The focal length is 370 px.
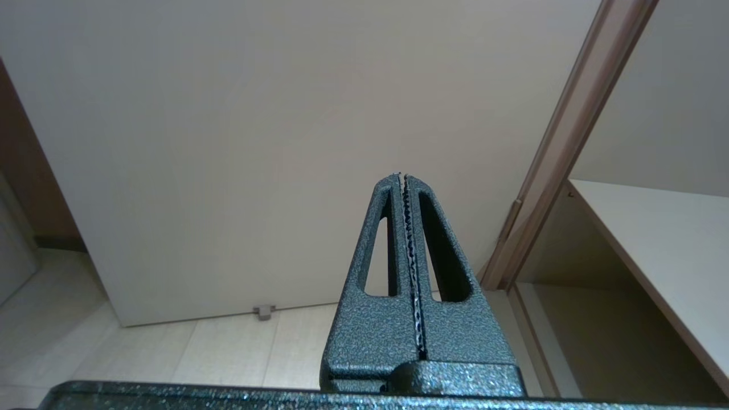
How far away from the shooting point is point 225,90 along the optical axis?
1.939ft

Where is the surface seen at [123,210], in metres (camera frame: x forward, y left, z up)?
(0.677, 0.445, -0.010)

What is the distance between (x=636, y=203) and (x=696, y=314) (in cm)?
29.3

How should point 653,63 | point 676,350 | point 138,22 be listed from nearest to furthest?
point 138,22, point 653,63, point 676,350

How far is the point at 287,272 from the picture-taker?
2.788 feet

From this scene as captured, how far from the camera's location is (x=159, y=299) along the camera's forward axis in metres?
0.814

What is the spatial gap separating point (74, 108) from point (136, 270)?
0.341m

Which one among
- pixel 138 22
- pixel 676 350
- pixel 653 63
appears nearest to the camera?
pixel 138 22

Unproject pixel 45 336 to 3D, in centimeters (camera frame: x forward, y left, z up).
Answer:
(83.0, 72.0, -29.6)

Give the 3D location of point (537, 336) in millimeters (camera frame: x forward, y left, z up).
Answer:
(890, -422, -318)

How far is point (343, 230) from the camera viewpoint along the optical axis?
81.1 cm

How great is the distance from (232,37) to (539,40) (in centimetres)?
50.7

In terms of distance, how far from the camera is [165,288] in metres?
0.798

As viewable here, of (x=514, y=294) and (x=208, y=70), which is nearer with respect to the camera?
(x=208, y=70)

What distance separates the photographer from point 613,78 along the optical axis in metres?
0.667

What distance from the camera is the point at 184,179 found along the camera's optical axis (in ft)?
2.187

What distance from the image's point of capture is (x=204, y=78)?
57.5cm

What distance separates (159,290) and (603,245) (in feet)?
3.485

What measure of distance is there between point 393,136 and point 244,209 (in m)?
0.323

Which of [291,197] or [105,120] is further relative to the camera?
[291,197]

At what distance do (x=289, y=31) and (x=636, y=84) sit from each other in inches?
24.71

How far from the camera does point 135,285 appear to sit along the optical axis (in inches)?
30.48
